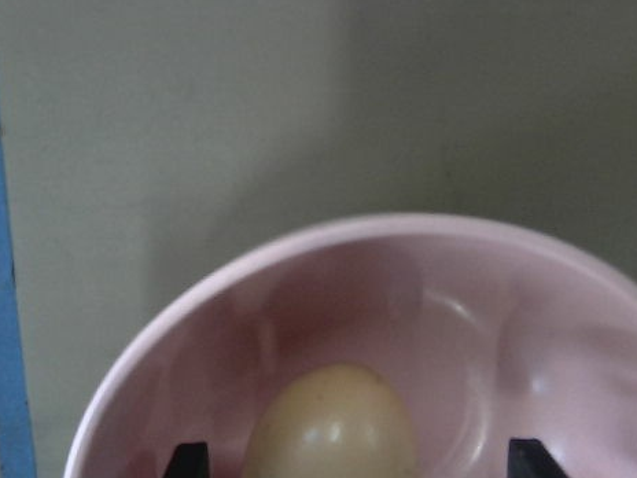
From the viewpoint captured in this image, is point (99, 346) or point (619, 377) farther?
point (99, 346)

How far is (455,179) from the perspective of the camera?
0.162 meters

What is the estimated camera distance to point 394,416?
15.4cm

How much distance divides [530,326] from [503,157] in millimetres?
43

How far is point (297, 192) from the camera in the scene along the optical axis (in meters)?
0.160

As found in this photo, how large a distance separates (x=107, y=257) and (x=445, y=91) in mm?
95

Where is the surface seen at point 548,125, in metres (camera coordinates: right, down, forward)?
(0.058, -0.028, 0.160)

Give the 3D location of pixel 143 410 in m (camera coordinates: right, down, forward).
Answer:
(-0.038, 0.037, 0.137)

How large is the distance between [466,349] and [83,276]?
0.329 feet

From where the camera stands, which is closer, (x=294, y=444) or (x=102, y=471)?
(x=102, y=471)

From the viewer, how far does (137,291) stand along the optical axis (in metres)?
0.164

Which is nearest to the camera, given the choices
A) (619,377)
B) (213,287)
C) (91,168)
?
(213,287)

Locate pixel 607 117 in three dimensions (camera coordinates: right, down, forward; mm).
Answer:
(73, -31, 161)

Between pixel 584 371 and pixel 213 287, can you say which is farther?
pixel 584 371

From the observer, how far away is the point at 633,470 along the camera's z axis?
5.64 inches

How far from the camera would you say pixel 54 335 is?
6.58 inches

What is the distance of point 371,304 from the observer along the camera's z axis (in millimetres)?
159

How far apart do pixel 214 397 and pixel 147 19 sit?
0.093m

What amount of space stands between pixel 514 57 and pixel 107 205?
4.20 inches

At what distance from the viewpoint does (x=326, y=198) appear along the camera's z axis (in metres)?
0.161

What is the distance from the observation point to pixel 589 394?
0.146 metres

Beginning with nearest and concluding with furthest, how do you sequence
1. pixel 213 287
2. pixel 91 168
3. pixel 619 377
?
1. pixel 213 287
2. pixel 619 377
3. pixel 91 168

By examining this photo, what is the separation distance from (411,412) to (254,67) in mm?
99
